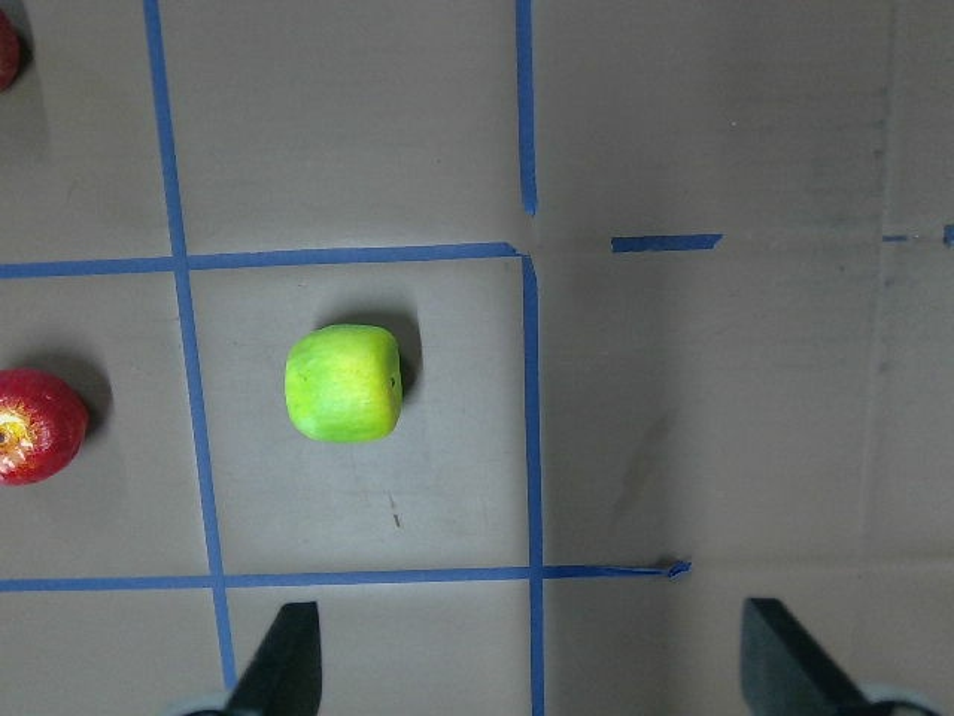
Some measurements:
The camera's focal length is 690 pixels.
Q: After a 0.2 metres push forward along its pointing axis, is the end effector still shy of the green apple @ column 343, row 369?
A: Yes.
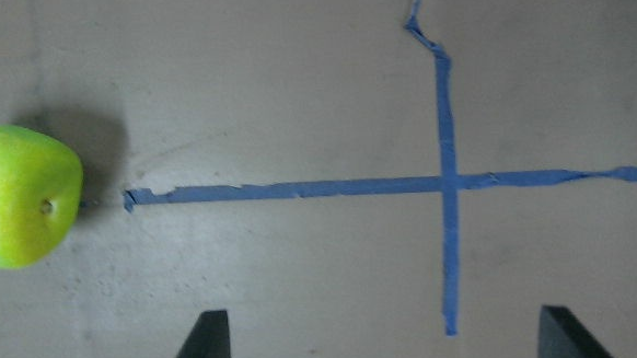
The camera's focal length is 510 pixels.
Q: After a 0.05 metres push forward along its pointing axis, is the end effector still shy of the green apple @ column 36, row 171?
A: Yes.
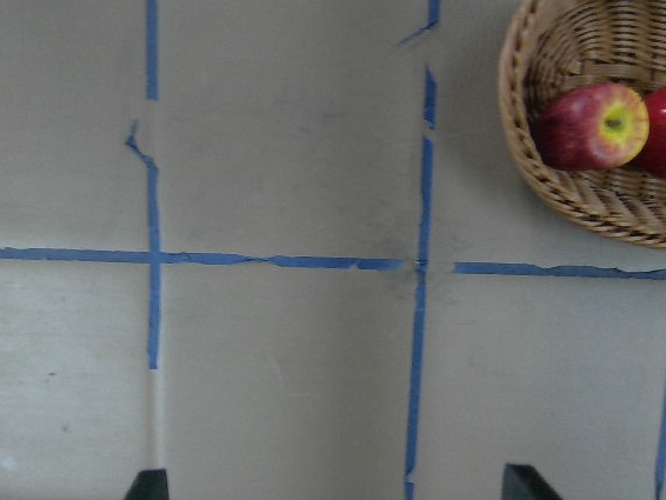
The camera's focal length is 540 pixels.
Q: After a 0.6 metres push forward along its pointing axis, is the end effector still shy of the basket @ column 565, row 46?
A: No.
